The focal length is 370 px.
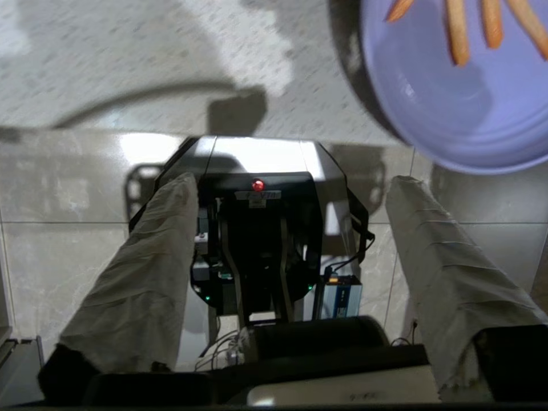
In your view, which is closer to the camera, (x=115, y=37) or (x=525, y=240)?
(x=115, y=37)

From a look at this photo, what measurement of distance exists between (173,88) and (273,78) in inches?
2.33

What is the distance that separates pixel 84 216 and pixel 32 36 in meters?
0.980

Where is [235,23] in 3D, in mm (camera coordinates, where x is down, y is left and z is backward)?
(-103, 22, -214)

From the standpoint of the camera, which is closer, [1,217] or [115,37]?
[115,37]

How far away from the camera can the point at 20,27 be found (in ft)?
0.628

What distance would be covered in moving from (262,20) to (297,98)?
4.9 cm

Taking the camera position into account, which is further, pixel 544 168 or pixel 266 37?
pixel 544 168

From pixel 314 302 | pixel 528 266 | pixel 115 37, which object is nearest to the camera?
pixel 115 37

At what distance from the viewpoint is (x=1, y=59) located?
19.3cm

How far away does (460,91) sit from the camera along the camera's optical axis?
0.849 ft

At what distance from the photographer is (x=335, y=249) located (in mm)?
979

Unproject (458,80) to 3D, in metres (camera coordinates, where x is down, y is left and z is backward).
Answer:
(-0.083, -0.123, -0.256)

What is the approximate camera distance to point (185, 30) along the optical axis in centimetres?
20.9

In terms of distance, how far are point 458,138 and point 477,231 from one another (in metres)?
1.149

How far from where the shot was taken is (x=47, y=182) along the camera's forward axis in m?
1.012

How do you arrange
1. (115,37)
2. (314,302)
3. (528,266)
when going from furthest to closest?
(528,266) → (314,302) → (115,37)

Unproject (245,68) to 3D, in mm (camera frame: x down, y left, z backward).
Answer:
(-81, 17, -222)

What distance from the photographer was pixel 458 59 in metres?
0.244

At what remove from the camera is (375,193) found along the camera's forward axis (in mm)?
1161

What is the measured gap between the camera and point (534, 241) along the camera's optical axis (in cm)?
132.8

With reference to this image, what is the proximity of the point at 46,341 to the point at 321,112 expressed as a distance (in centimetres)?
128.0

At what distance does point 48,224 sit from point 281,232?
0.673m
